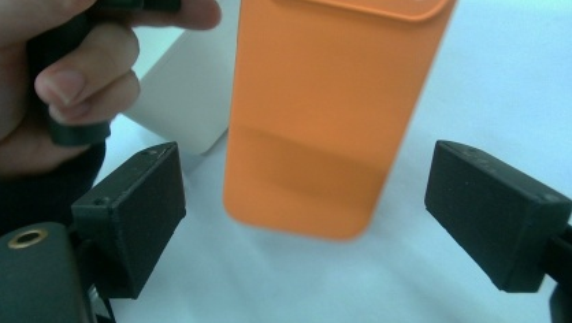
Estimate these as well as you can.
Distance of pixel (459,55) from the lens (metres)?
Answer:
I'd estimate 0.21 m.
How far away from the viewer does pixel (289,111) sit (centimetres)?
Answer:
It's roughly 12 cm from the lens.
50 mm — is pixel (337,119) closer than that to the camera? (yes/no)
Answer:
No.
